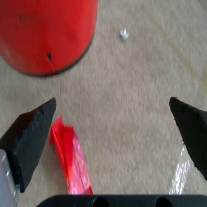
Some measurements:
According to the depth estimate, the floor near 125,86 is 17.7 inches from the camera.
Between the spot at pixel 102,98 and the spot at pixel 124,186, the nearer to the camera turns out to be the spot at pixel 124,186.
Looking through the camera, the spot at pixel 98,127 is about 14.4 inches away.
